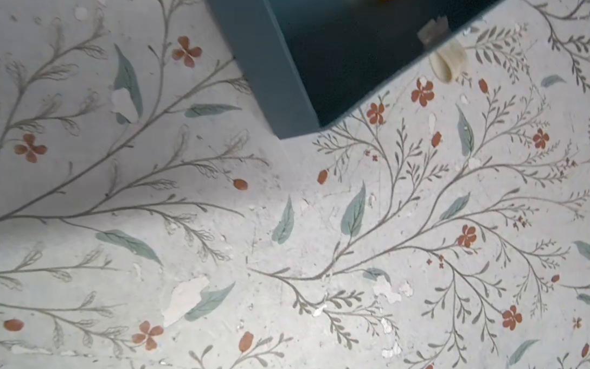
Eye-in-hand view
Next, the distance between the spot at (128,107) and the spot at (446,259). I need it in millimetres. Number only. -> 211
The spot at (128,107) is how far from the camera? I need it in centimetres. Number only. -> 18.4
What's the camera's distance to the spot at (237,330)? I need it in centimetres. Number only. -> 20.0
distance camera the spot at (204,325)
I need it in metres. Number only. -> 0.194
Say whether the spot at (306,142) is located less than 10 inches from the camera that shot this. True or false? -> true
